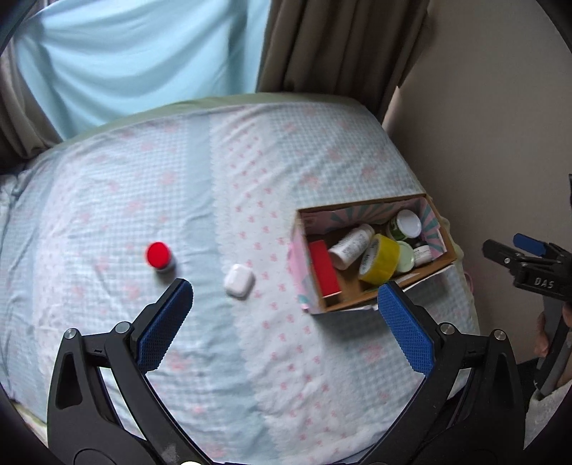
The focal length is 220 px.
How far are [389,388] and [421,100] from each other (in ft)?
2.945

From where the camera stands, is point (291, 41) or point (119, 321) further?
point (291, 41)

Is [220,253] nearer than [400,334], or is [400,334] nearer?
[400,334]

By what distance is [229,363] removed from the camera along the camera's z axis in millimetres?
310

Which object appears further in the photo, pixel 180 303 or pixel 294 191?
pixel 294 191

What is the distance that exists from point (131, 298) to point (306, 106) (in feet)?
2.391

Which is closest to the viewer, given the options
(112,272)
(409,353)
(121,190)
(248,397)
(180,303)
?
(409,353)

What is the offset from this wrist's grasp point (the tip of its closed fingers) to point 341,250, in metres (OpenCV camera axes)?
(0.105, 0.019, 0.263)

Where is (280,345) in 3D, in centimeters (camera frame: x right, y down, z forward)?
(-0.8, 21.7, 33.9)

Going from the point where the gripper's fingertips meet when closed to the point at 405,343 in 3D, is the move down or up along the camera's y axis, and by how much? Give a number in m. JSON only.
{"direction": "down", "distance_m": 0.018}

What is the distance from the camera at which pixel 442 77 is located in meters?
0.486

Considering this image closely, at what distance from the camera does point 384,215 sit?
17.40 inches

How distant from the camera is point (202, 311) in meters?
0.351

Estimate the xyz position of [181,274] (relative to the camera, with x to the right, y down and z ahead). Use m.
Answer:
(-0.198, 0.102, 0.379)

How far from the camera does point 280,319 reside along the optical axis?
1.197ft

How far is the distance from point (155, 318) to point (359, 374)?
39.1 centimetres

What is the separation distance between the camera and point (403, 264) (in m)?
0.399

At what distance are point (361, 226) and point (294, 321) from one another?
0.227m

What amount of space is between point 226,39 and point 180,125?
0.441 meters

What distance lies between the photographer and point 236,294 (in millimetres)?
371

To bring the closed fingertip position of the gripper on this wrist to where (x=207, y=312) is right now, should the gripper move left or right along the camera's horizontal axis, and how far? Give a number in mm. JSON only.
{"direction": "left", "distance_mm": 138}

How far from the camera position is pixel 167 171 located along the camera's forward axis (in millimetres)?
492

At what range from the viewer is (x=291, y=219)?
0.472 metres

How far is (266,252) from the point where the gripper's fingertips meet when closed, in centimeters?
30.1

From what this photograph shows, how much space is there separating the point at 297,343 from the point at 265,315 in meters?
0.076

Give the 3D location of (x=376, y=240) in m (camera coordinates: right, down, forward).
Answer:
(0.174, 0.036, 0.390)

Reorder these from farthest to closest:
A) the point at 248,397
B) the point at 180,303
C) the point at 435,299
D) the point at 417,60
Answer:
the point at 417,60 → the point at 435,299 → the point at 248,397 → the point at 180,303
